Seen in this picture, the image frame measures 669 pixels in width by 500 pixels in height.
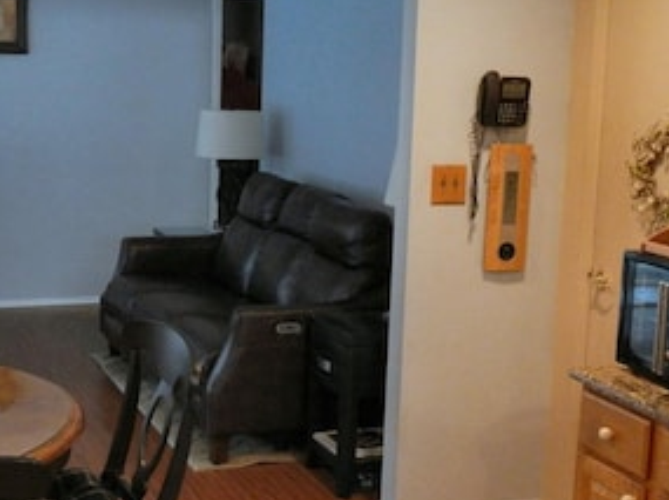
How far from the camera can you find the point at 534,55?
4133mm

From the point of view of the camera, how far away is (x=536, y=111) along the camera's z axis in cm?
417

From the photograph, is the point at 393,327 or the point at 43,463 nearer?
the point at 43,463

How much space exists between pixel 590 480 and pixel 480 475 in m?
1.04

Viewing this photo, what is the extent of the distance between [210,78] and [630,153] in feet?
14.3

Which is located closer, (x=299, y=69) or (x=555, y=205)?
(x=555, y=205)

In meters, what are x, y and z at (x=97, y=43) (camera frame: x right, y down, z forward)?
(-1.48, -1.29, 7.55)

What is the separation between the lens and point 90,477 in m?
2.99

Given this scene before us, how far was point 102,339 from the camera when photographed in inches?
270

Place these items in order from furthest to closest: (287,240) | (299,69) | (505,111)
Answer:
1. (299,69)
2. (287,240)
3. (505,111)

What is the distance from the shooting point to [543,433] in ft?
14.4

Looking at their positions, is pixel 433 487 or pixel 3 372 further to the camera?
pixel 433 487

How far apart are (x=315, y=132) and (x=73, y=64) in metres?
1.74

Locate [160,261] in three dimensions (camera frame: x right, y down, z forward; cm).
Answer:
(-93, 6, 649)

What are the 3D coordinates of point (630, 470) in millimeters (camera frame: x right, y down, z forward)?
(759, 567, 3160)

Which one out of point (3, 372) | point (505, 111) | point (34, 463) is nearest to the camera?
point (34, 463)

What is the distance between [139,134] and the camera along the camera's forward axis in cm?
775

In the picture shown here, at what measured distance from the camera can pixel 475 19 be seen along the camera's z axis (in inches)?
159

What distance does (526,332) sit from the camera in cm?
430

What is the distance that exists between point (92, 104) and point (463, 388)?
13.5 ft

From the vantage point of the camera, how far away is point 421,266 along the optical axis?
412 cm

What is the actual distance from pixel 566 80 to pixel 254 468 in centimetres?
195

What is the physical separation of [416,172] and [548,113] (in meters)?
0.52
